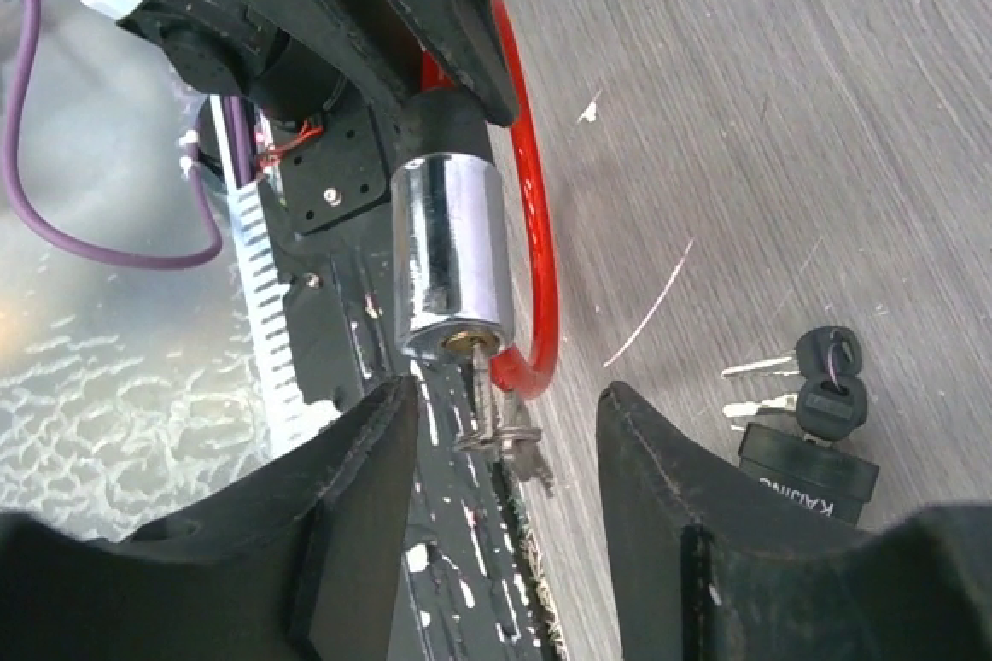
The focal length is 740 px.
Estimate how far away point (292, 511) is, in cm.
8.0
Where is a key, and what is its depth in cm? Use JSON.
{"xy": [830, 398], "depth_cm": 32.4}
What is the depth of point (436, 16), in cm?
15.2
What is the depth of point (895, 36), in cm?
36.7
